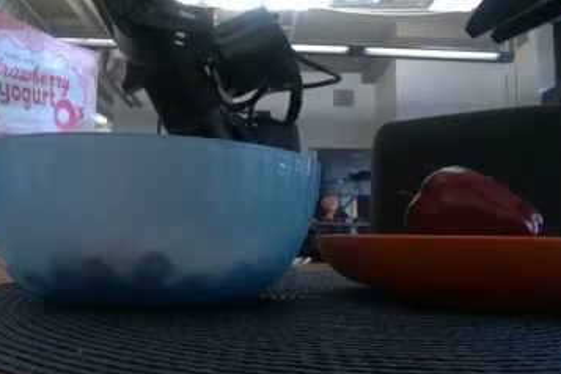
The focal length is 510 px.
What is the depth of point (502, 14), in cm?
37.0
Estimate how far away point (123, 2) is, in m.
0.42
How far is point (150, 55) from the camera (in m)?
0.45
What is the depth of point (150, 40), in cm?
43.2
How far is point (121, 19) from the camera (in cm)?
42.4
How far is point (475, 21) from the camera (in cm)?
38.6
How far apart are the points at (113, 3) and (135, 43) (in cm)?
3.6
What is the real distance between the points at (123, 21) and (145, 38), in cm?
2.2
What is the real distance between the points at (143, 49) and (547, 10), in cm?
34.2
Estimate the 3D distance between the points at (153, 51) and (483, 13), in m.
0.26
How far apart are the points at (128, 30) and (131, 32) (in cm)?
0.3
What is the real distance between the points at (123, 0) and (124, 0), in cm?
0.1
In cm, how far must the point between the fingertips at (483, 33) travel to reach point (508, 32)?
4.1
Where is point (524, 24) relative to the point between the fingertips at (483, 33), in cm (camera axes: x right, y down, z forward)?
4.2, -1.3, 1.6
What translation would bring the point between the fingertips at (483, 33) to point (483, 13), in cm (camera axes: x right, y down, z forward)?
-2.0, -0.2, -4.5
